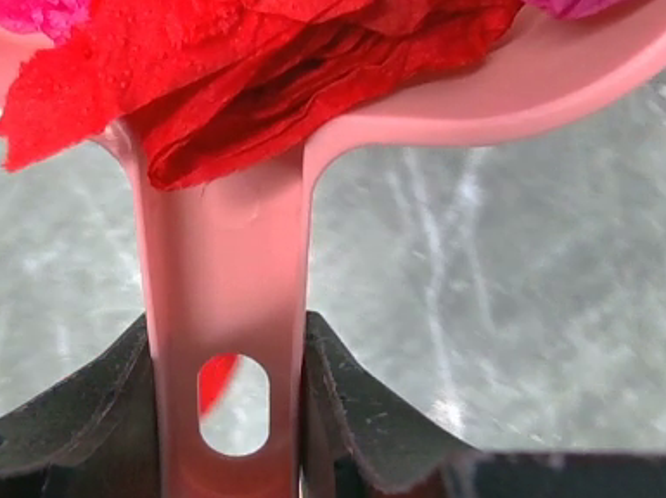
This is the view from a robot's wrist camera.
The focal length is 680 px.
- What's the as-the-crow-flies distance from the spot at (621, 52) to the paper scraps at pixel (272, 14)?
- About 0.047 metres.
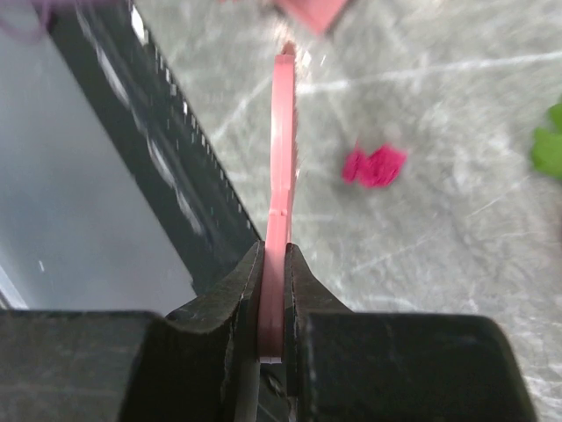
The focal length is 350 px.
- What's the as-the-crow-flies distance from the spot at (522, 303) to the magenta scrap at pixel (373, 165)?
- About 0.186 metres.
